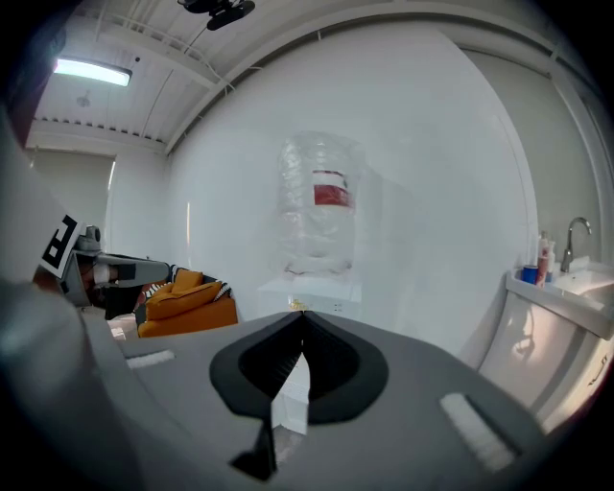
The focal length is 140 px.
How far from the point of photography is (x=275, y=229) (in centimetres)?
86.2

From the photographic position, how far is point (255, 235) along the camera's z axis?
0.94m

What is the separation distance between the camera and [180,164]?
1804 millimetres

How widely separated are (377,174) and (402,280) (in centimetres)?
49.6

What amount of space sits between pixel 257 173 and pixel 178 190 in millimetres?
1811

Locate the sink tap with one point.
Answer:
[567,257]

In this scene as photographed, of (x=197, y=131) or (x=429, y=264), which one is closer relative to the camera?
(x=429, y=264)

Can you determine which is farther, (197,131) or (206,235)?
(197,131)

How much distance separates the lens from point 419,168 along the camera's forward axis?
50.4cm

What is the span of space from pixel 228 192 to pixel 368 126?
3.569 ft

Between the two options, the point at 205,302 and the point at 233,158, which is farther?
the point at 233,158

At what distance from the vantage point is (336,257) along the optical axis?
0.45 meters

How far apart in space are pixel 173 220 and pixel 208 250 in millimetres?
1371

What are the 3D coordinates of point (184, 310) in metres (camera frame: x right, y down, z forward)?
(-0.766, 0.449, 0.736)

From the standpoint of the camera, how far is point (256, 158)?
94.1 cm

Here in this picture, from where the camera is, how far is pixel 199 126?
5.140 feet

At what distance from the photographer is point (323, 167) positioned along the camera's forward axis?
41.5 cm

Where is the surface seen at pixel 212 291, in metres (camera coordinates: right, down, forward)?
(-0.683, 0.378, 0.966)
